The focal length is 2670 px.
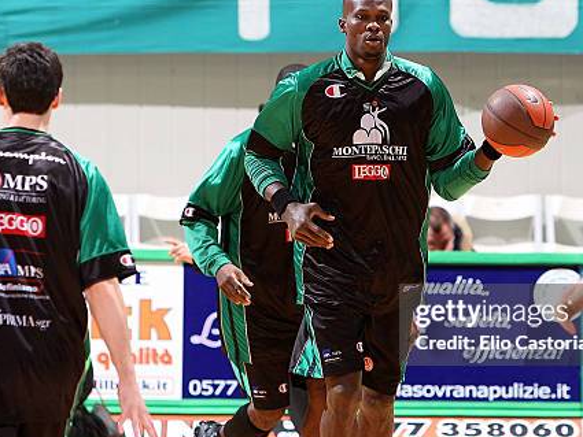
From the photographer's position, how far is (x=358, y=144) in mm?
12382

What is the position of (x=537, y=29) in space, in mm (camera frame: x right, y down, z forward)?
(2333, -1799, 25361)

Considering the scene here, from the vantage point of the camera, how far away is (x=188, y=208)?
1438cm

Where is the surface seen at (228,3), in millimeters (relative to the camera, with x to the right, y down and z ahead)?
(-601, -2052, 25460)

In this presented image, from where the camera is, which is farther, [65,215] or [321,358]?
[321,358]

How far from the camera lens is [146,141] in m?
28.4

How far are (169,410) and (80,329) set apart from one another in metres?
10.4

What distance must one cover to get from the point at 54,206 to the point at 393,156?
375 cm

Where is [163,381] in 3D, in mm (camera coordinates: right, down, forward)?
(-932, 1192, 19505)

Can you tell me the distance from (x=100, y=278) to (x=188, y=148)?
1943cm

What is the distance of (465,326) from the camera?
765 inches

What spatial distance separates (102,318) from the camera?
902 cm

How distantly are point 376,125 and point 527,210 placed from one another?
1512 cm

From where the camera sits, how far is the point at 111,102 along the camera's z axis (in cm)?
2839

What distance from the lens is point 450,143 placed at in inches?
508

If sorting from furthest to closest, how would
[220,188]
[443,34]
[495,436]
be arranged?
[443,34]
[495,436]
[220,188]

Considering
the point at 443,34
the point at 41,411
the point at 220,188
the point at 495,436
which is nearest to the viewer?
the point at 41,411

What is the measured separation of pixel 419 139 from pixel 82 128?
15972 millimetres

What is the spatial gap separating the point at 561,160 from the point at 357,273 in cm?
1622

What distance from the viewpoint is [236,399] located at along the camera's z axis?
19.5 meters

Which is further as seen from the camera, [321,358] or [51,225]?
[321,358]

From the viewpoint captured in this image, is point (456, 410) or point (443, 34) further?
point (443, 34)

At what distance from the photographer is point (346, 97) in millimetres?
12533
